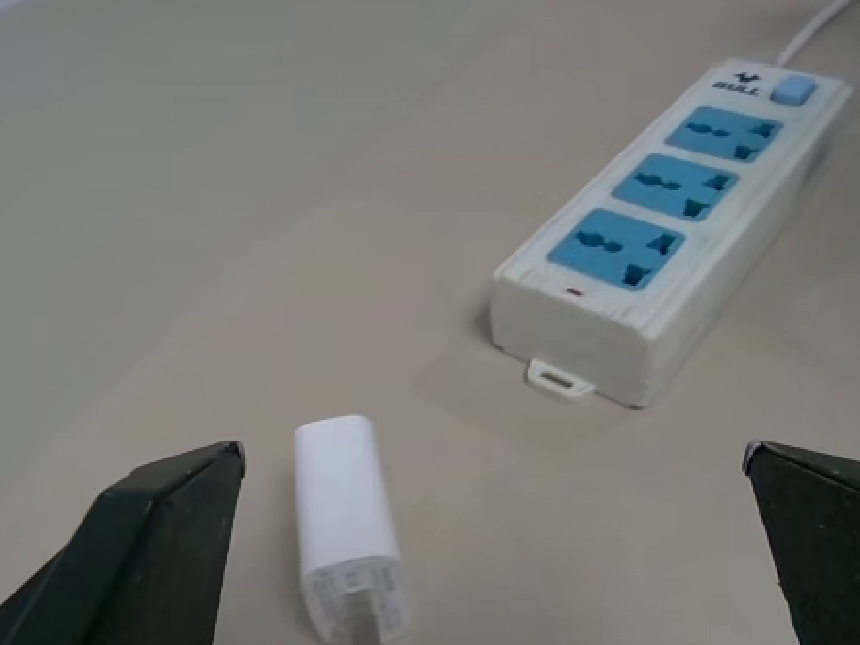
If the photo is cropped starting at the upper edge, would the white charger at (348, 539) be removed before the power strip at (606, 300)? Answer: No
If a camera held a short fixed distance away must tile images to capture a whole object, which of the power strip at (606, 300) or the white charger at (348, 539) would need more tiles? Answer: The power strip
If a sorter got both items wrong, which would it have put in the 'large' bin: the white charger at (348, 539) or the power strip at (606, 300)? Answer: The white charger
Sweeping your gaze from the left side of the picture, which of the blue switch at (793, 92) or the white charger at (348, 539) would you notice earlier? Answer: The white charger
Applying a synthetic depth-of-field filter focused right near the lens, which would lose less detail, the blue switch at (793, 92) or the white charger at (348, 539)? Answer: The white charger
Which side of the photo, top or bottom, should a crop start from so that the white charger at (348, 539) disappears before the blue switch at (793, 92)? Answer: Bottom
